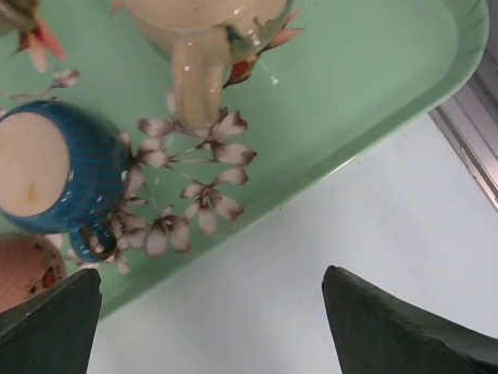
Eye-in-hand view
What's the spacing between the jaw tips and the cream ceramic mug at pixel 188,1? [meters] Reply in plain English.
Answer: I estimate 0.134 meters.
Sideways adjustment for the green flowered tray at pixel 382,109? [meters] Reply in plain English.
Answer: Approximately 0.103 meters to the right.
What's the approach distance from the fingertips to the green flowered tray at pixel 382,109? [meters] Reply in plain English.
Answer: 0.134 meters along the approach axis.
